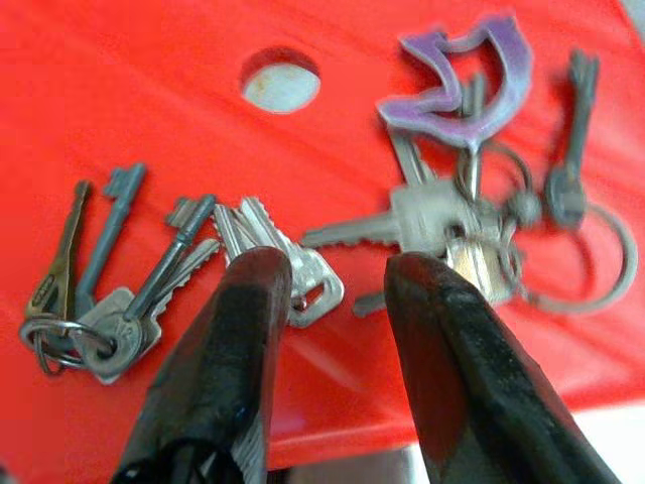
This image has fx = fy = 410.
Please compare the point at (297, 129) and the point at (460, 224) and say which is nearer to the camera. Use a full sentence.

Looking at the point at (297, 129) and the point at (460, 224), what sits nearer the lens is the point at (460, 224).

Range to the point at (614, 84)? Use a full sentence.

Along the camera's viewing axis, the point at (614, 84) is 13.2 centimeters out.

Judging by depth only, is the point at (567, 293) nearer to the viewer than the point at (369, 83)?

Yes

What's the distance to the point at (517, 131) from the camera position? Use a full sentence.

From the viewpoint of this photo, the point at (517, 131) is 13.1 centimeters away.

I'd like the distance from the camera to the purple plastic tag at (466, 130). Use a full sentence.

The purple plastic tag at (466, 130) sits 12.8 centimeters from the camera.

